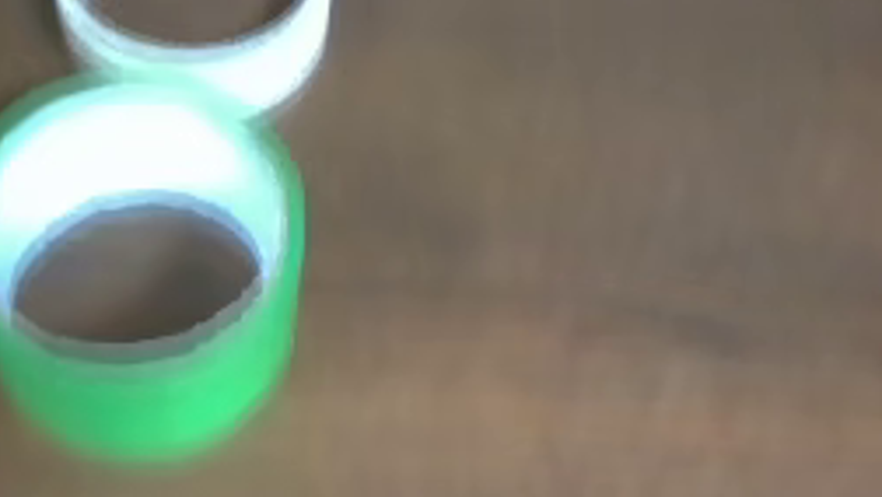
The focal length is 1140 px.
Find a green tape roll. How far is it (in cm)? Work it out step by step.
Location: (106, 145)
Edges: (126, 78), (126, 460)
Apparent size = 460 - 78 = 382 px
Actual size ~ 10.1 cm
Distance = focal length * actual size / apparent size = 1140 * 10.1 / 382 = 30.1 cm
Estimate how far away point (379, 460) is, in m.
0.306
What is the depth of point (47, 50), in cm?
37.4
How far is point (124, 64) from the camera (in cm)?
35.6
